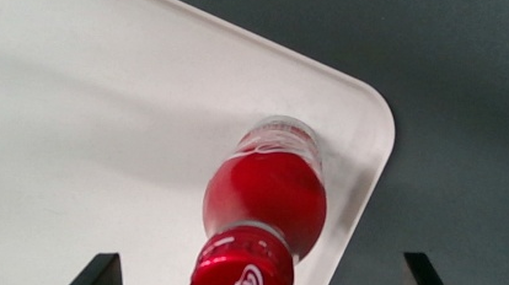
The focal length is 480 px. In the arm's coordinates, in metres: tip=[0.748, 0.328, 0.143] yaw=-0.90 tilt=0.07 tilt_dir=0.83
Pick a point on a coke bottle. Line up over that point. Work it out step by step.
Coke bottle: at (262, 229)
Going straight down, the gripper lands at: (256, 262)
Error right in the picture ~ 0.002 m
Error up in the picture ~ 0.016 m
Picture right, in the arm's axes = (cos(yaw), sin(yaw)) = (cos(-0.90), sin(-0.90)) = (0.622, -0.783)
Picture up, in the arm's axes = (-sin(yaw), cos(yaw)) = (0.783, 0.622)
Move = error right * picture right + error up * picture up = 0.002 * (0.622, -0.783) + 0.016 * (0.783, 0.622) = (0.014, 0.008) m
New position = tip + move = (0.748, 0.328) + (0.014, 0.008) = (0.762, 0.336) m
Distance to move = sqrt(0.014**2 + 0.008**2) = 0.016 m
Lined up before moving (within 0.02 m)? 0.016 < 0.02, so yes
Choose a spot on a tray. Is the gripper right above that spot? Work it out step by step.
Tray: at (71, 124)
Going straight down, the gripper lands at: (256, 262)
Error right in the picture ~ -0.133 m
Error up in the picture ~ 0.029 m
Picture right, in the arm's axes = (cos(yaw), sin(yaw)) = (cos(-0.90), sin(-0.90)) = (0.622, -0.783)
Picture up, in the arm's axes = (-sin(yaw), cos(yaw)) = (0.783, 0.622)
Move = error right * picture right + error up * picture up = -0.133 * (0.622, -0.783) + 0.029 * (0.783, 0.622) = (-0.060, 0.122) m
New position = tip + move = (0.748, 0.328) + (-0.060, 0.122) = (0.688, 0.450) m
Distance to move = sqrt((-0.060)**2 + 0.122**2) = 0.136 m
Lined up (within 0.02 m)? 0.136 >= 0.02, so no
